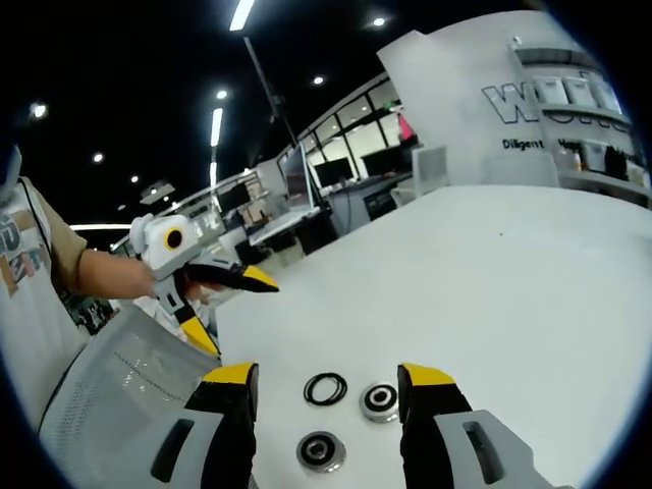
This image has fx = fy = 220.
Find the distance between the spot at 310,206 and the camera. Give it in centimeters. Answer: 71.2 centimeters
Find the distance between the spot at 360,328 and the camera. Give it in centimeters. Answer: 29.6 centimeters
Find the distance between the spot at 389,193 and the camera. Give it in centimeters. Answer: 207.6 centimeters
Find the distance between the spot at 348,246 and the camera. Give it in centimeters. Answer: 63.0 centimeters
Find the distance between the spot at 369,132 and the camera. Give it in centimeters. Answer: 318.8 centimeters
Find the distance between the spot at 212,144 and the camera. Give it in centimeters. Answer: 268.9 centimeters
